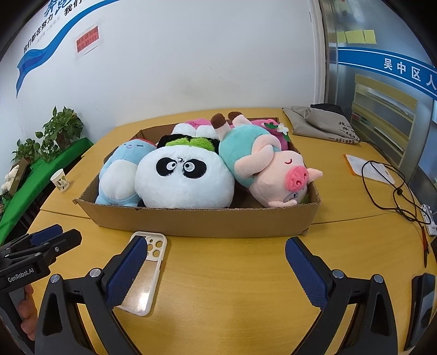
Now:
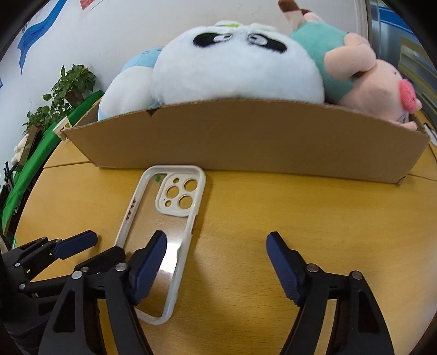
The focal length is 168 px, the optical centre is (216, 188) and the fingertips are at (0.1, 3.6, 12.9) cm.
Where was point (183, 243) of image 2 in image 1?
[155, 274]
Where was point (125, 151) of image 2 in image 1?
[120, 222]
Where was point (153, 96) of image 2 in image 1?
[136, 191]
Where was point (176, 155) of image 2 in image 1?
[150, 228]
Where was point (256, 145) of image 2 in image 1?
[190, 226]
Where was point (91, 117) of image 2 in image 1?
[92, 188]
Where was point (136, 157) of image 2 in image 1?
[126, 225]
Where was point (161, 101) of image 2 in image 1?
[141, 198]
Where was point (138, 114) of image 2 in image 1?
[130, 208]
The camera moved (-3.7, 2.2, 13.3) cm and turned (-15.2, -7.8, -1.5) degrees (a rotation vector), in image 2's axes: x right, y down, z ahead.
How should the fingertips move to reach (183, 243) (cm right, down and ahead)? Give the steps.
Same point in image 1: (155, 274)
Lens distortion: too large to triangulate
Depth ≈ 12.7 cm
Right of the camera ≈ -2.6 cm
Down from the camera ≈ 4.4 cm
Offset = (right, down, depth) − fingertips = (-2.6, 4.4, 12.7) − (0.1, 3.6, 12.9) = (-2.7, 0.8, -0.2) cm
Between the fingers? maybe
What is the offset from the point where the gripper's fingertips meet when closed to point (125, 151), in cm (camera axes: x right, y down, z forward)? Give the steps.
Same point in image 1: (120, 222)
Lens distortion: too large to triangulate
Depth ≈ 16.2 cm
Right of the camera ≈ -10.0 cm
Down from the camera ≈ -4.0 cm
Offset = (right, down, depth) − fingertips = (-10.0, -4.0, 16.2) − (0.1, 3.6, 12.9) = (-10.1, -7.6, 3.3) cm
Between the fingers? no
